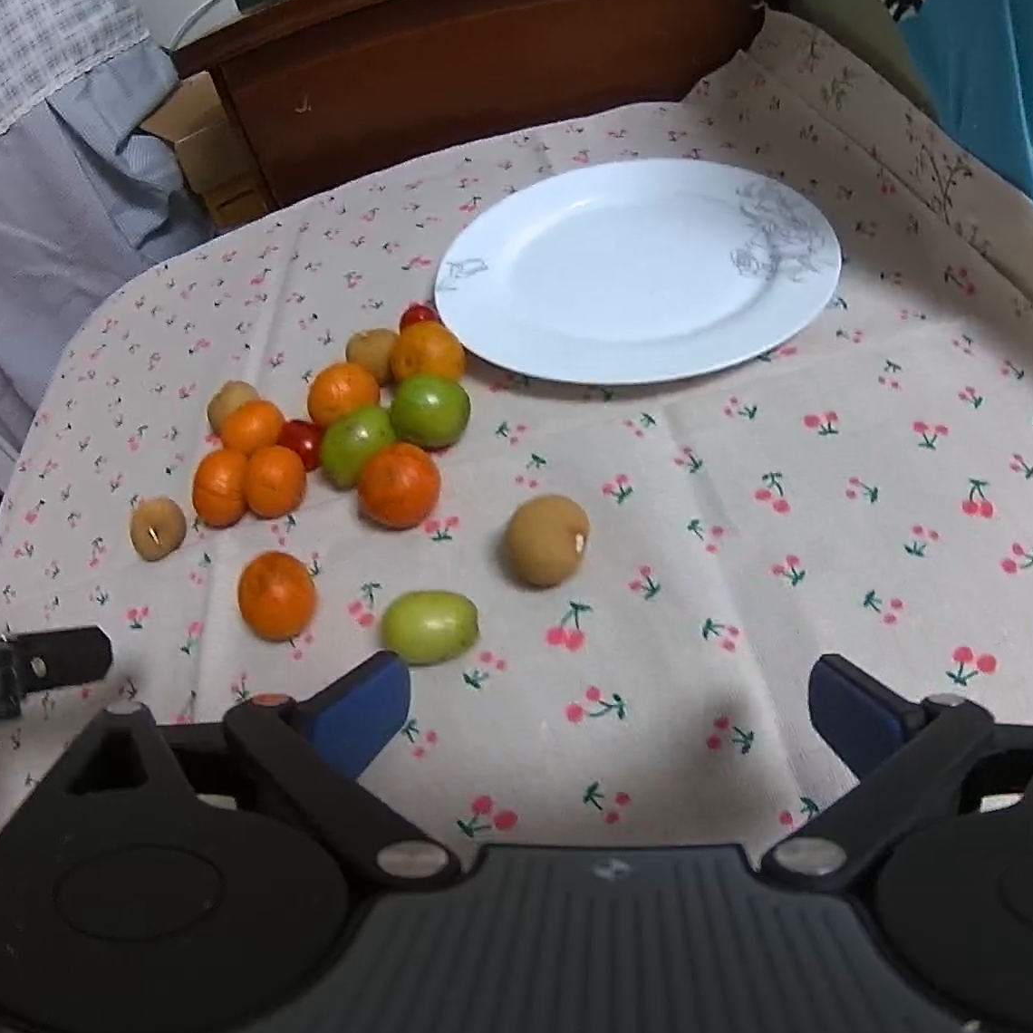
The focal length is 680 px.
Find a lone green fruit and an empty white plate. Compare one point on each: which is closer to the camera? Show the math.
Lone green fruit: pixel (429, 625), depth ≈ 20.3 cm
Empty white plate: pixel (636, 270), depth ≈ 32.9 cm
Comparison: 20.3 < 32.9
Answer: lone green fruit
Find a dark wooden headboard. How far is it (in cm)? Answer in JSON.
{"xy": [474, 30], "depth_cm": 41.0}
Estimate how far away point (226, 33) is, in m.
0.361
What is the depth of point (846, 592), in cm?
20.8
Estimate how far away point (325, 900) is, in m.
0.048
